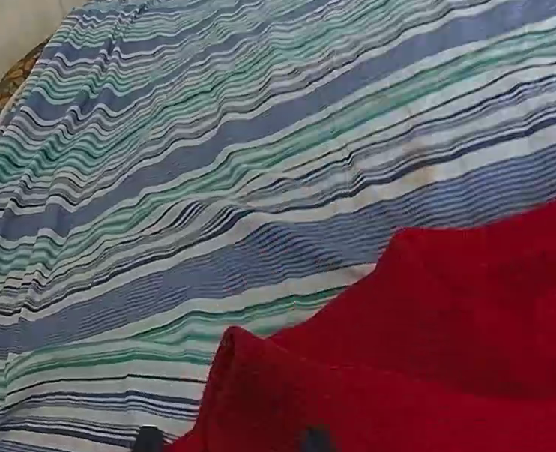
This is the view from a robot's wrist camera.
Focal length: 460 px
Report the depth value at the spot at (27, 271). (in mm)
596 mm.

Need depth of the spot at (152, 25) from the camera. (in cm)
105.0 cm.

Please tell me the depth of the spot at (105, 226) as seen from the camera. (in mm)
561 mm.

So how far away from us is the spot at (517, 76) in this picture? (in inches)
11.5 in.

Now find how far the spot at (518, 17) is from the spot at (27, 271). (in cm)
67.2 cm.

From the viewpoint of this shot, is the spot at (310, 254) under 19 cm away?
No.

